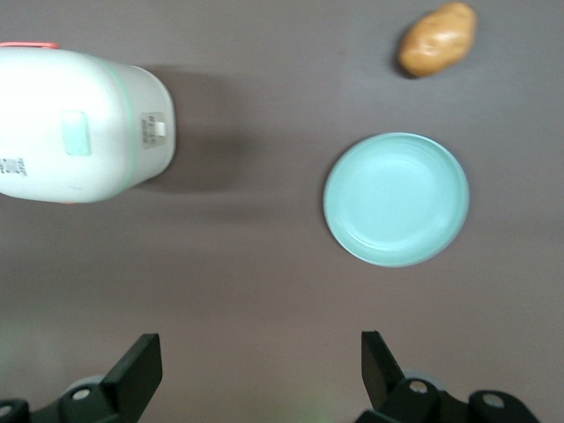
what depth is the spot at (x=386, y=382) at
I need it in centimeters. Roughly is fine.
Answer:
Roughly 10 cm.
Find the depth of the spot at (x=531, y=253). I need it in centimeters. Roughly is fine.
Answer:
Roughly 51 cm.
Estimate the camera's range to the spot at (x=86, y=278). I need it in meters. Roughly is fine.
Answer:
Roughly 0.61 m.
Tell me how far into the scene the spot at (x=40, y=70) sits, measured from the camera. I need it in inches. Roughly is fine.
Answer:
Roughly 13 in.
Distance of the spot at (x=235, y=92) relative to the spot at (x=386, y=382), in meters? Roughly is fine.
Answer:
Roughly 0.46 m.
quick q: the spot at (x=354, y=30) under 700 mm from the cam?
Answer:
Yes.
